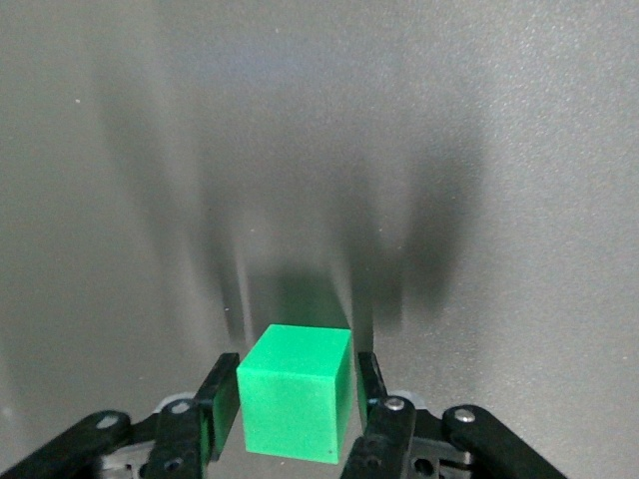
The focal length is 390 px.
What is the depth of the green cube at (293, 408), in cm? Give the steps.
True size ≈ 4.8 cm
Edge pixels: (291, 458), (299, 325)
Size in pixels = sqrt((299 - 291)^2 + (458 - 325)^2) = 133 px
Depth = focal length * true size / size in pixels = 390 * 4.8 / 133 = 14.1 cm
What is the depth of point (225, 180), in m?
0.153
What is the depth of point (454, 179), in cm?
13.5
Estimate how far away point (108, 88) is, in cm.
15.3
